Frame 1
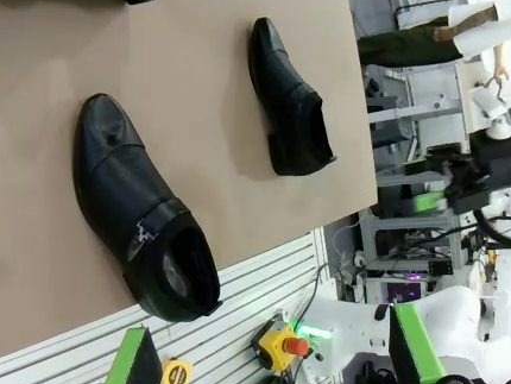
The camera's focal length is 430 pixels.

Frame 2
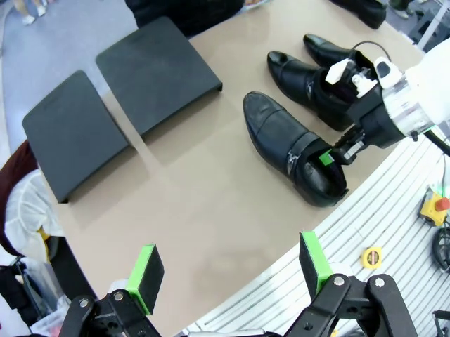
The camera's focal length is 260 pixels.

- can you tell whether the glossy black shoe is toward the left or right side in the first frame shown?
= left
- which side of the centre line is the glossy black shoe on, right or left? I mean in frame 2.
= right
